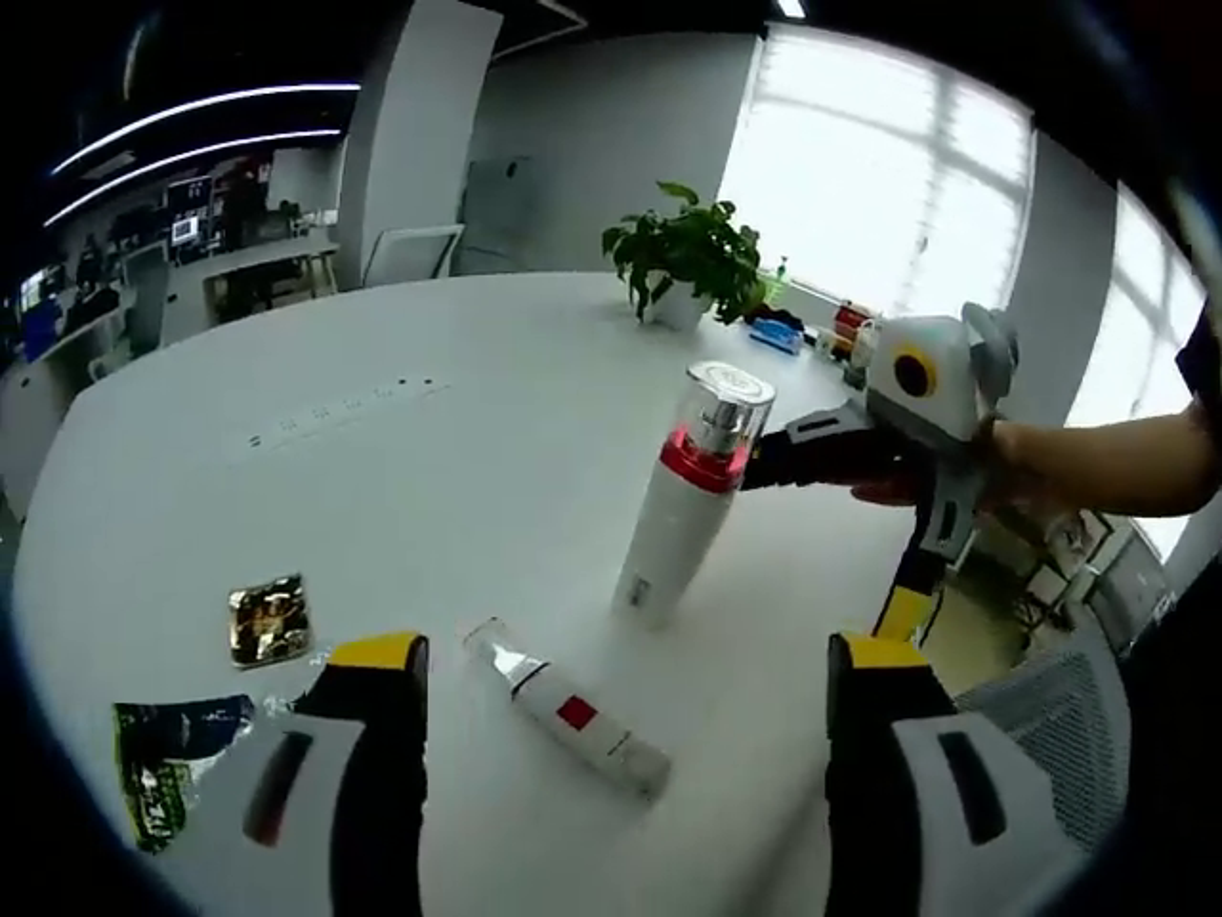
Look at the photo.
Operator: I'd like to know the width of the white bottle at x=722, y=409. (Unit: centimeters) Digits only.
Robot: 4.3
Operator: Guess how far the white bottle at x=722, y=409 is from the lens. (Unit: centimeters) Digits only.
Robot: 16.9
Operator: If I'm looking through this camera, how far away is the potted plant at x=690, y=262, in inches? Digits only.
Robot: 29.1
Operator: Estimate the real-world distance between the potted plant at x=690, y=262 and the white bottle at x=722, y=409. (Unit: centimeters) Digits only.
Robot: 68.9
